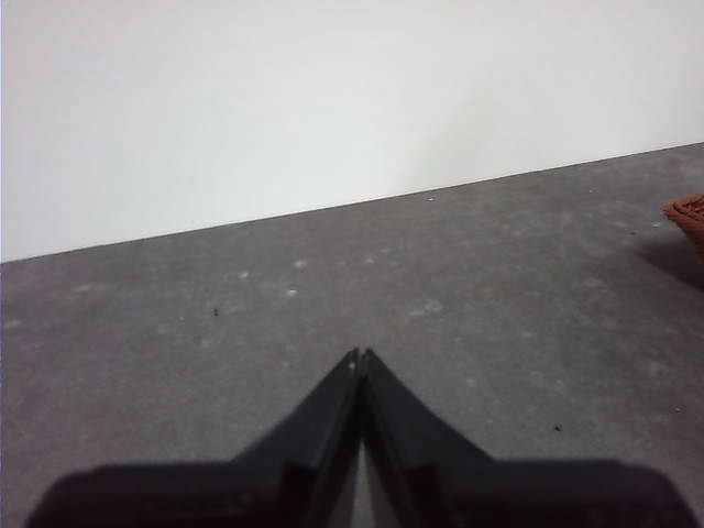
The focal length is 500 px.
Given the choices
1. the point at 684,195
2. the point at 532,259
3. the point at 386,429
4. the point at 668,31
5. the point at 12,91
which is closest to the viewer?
the point at 386,429

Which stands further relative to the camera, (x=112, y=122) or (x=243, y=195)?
(x=243, y=195)

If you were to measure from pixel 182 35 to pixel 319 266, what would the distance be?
1.149 ft

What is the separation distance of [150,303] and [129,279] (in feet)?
0.278

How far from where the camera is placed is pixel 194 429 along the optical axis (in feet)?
1.144

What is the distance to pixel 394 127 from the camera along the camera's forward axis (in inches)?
29.64

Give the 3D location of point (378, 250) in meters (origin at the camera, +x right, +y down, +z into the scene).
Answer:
(0.023, -0.018, 0.606)

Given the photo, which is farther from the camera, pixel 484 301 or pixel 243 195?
pixel 243 195

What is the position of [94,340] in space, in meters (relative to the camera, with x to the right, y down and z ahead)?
(-0.253, 0.072, 0.478)

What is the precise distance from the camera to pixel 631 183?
2.403ft

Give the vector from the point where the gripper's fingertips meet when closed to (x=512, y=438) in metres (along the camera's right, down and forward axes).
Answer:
(0.094, 0.081, 0.178)

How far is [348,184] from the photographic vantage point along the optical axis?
2.536 feet

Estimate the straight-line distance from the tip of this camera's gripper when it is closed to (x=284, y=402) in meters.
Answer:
0.250

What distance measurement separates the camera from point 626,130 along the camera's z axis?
2.781 feet

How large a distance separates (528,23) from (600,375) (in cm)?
57.9

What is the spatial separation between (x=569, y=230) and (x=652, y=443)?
0.344 m

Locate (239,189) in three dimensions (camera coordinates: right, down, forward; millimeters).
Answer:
(-179, -111, 739)

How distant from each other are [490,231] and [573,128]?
32.8cm

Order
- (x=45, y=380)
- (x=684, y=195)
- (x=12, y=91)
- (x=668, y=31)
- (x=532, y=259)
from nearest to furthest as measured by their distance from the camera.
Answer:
1. (x=45, y=380)
2. (x=532, y=259)
3. (x=12, y=91)
4. (x=684, y=195)
5. (x=668, y=31)

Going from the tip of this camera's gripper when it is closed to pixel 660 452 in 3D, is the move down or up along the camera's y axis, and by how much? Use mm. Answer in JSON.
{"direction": "down", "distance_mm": 81}

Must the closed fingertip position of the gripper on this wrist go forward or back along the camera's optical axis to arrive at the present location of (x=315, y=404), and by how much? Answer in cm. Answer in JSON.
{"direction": "back", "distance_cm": 3.3}

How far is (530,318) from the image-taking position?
433 mm

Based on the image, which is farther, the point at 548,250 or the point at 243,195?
the point at 243,195

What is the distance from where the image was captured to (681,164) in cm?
79.2

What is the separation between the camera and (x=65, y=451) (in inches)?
13.45

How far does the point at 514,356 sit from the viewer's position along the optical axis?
1.267ft

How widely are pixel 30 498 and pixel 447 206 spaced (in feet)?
1.908
